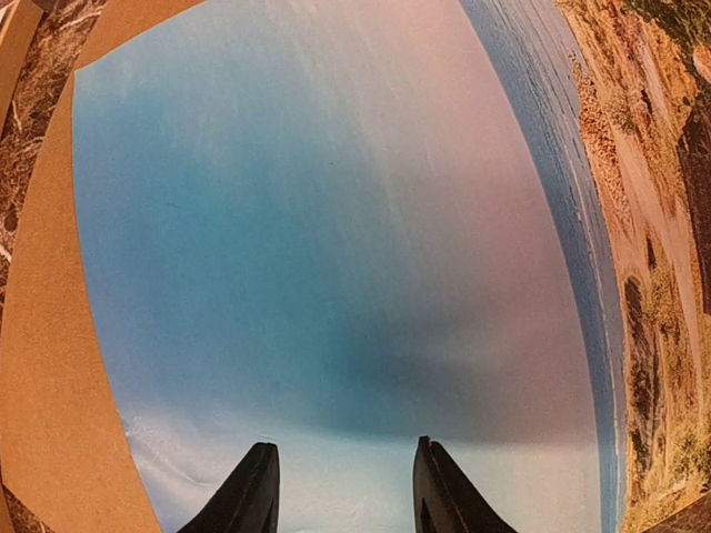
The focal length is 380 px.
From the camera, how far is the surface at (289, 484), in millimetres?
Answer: Around 131 millimetres.
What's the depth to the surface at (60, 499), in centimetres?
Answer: The camera is 14.9 centimetres from the surface at (60, 499).
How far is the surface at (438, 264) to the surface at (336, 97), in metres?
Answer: About 0.073 metres.
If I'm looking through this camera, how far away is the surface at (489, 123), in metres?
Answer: Its depth is about 0.127 metres.
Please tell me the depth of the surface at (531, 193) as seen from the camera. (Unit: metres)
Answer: Its depth is about 0.124 metres.
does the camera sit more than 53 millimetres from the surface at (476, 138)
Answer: yep
